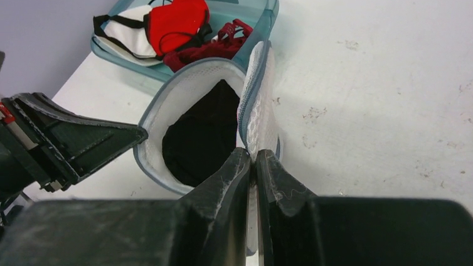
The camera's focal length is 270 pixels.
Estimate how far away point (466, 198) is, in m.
0.32
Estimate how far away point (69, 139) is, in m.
0.27
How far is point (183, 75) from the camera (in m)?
0.32
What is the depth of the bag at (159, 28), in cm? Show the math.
Real span ≈ 20.5 cm
Opposite edges: (108, 46), (208, 11)
Span in pixels = sqrt((208 - 108)^2 + (46 - 11)^2) = 106 px
Distance from the camera = focal length * real span / span in pixels = 270 * 20.5 / 106 = 52.2 cm
